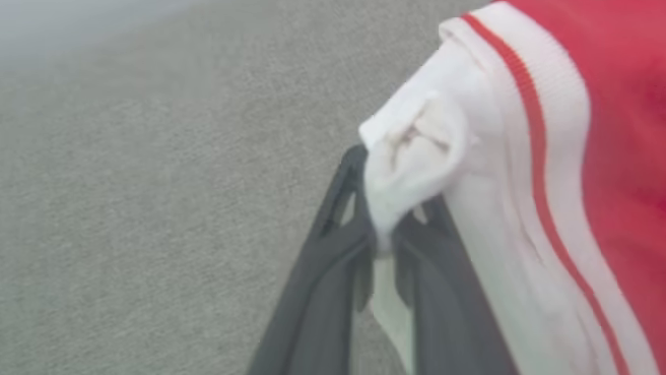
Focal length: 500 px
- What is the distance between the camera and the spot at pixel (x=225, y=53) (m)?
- 0.318 m.
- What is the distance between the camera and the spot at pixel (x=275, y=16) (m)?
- 0.323 m.
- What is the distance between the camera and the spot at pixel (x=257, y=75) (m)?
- 0.301 m.
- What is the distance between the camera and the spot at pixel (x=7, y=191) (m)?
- 0.310 m.
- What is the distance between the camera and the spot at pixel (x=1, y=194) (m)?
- 0.311 m.
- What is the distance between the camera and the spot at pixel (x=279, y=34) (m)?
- 0.314 m.
